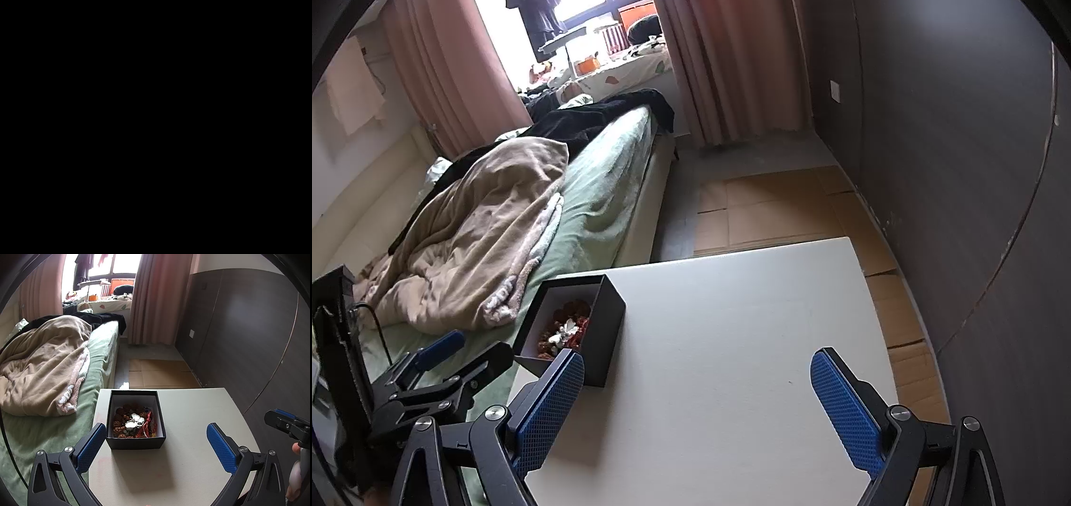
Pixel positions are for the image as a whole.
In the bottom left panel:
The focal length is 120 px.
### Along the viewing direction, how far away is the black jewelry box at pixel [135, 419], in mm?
Roughly 237 millimetres.

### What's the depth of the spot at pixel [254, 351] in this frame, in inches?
The camera is 20.4 inches from the spot at pixel [254, 351].

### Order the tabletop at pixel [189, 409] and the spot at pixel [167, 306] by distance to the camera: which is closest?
the tabletop at pixel [189, 409]

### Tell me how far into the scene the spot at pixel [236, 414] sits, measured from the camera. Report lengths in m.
Close to 0.320 metres.

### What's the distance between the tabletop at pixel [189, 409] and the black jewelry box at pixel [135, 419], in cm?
Best guess: 16.3 centimetres.

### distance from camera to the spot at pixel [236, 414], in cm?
About 32.2 centimetres.

